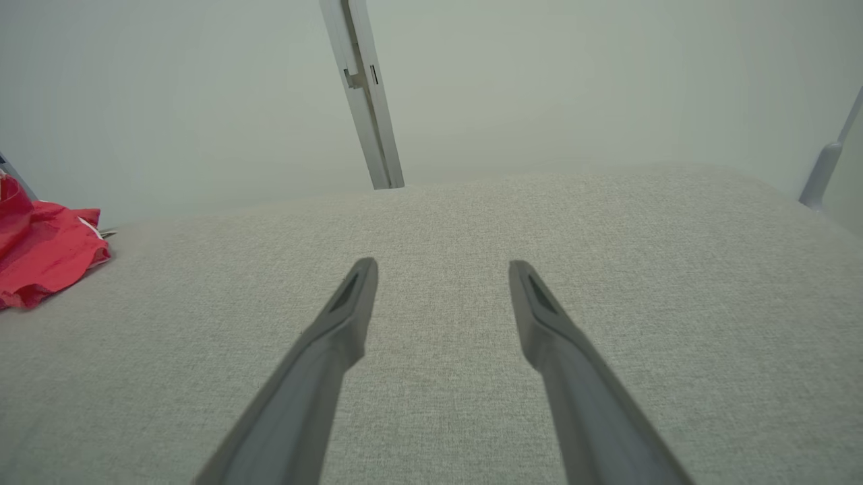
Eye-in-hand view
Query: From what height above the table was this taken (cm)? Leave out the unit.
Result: 19.3
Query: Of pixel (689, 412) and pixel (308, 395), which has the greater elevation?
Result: pixel (308, 395)
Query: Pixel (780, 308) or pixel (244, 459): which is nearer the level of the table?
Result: pixel (780, 308)
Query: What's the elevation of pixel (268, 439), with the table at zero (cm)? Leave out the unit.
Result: 13.8
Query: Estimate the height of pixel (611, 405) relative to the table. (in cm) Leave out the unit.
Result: 12.7
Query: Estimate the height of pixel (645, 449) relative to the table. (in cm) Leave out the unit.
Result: 12.8
